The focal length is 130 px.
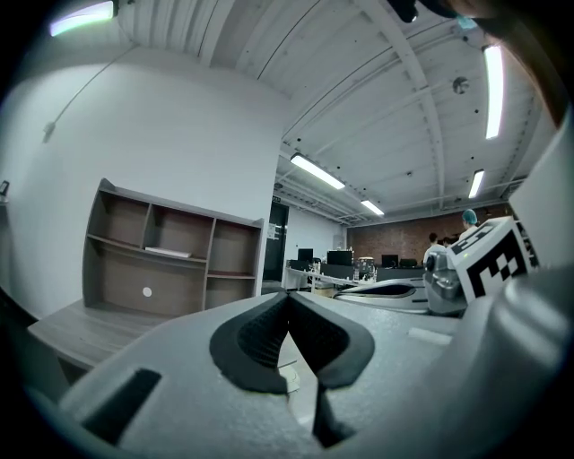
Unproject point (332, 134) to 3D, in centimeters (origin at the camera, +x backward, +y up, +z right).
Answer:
(-179.6, 143.1, 68.5)

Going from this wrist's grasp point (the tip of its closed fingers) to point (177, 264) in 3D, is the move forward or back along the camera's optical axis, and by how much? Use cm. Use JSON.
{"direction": "forward", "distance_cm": 46.0}

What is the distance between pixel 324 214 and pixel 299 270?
2307 mm

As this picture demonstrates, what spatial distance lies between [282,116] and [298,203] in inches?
124.70

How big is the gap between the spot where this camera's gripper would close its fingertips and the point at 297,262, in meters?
3.72

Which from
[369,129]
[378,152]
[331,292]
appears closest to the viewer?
[369,129]

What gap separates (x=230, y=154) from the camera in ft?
2.64

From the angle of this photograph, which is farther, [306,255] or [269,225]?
[269,225]

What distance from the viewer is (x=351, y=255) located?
95.52 inches

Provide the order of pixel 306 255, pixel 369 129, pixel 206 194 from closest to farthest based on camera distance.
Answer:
1. pixel 206 194
2. pixel 369 129
3. pixel 306 255

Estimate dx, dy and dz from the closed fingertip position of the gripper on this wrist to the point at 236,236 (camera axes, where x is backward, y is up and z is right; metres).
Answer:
(-0.672, -0.004, -0.317)

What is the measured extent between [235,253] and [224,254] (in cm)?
6.3

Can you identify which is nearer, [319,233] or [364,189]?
[364,189]

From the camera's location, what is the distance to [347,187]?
3.17 metres

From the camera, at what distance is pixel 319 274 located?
114.69 inches

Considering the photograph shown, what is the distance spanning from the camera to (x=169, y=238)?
1.869 ft

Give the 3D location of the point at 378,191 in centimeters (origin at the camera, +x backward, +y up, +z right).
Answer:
(-325.8, 96.9, 247.3)

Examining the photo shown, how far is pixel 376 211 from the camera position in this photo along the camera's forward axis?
11.993 ft

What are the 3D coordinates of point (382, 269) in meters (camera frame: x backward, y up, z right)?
(-1.831, -0.676, 1.491)

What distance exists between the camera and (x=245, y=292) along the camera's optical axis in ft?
2.49

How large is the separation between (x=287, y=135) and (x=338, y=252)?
2392mm

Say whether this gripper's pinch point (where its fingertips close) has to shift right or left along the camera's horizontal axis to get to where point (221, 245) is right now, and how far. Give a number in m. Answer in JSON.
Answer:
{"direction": "left", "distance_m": 0.388}

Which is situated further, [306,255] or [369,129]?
[306,255]

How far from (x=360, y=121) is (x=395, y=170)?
60.30 inches

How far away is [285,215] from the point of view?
446.1cm

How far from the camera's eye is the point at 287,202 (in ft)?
13.52

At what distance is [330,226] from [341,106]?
4438 mm
